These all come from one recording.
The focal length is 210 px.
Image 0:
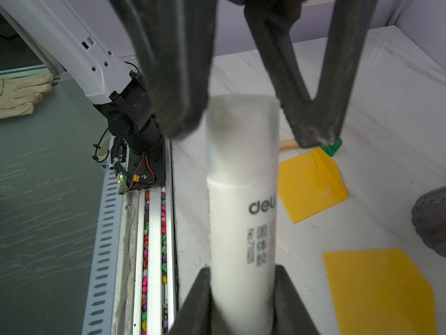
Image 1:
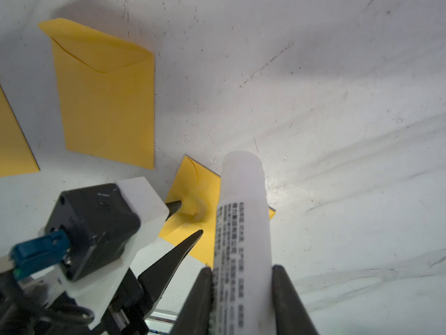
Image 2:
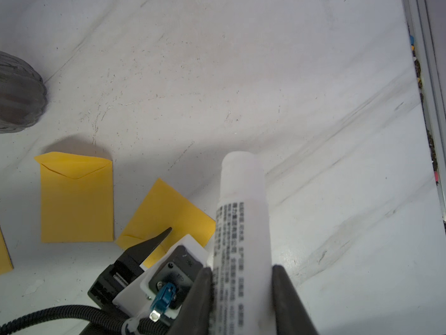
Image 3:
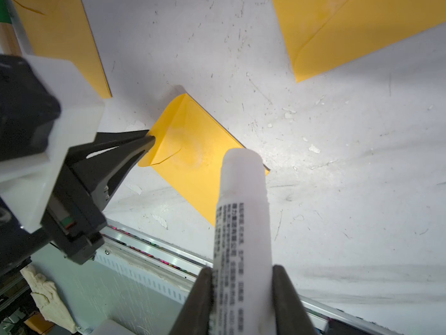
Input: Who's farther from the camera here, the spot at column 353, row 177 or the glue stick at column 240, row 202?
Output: the spot at column 353, row 177
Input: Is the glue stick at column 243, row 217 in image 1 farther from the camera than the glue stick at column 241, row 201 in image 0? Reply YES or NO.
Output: YES
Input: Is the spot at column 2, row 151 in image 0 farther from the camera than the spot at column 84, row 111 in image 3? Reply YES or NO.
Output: YES
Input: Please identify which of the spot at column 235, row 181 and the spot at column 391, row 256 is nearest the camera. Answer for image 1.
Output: the spot at column 235, row 181
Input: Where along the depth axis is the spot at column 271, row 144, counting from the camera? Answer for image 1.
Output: 19.9 centimeters
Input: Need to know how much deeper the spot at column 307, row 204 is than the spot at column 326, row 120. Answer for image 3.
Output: 4.0 centimeters
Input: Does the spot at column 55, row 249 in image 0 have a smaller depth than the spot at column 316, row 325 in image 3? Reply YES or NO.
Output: NO
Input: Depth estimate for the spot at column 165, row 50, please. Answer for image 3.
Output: 20.1 centimeters
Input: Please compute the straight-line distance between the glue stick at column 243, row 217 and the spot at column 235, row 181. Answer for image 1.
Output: 1.7 centimeters
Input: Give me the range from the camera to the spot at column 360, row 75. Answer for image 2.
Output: 28.5 centimeters
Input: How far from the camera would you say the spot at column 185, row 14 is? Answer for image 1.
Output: 17.9 centimeters
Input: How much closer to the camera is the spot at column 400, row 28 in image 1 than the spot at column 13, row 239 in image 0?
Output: 26.0 centimeters
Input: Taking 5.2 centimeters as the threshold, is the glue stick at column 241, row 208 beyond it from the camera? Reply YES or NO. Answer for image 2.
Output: YES
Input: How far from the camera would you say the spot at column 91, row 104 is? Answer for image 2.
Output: 33.0 centimeters
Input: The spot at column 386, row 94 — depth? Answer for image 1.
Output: 16.0 centimeters
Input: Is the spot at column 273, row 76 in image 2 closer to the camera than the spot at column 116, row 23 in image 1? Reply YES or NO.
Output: NO
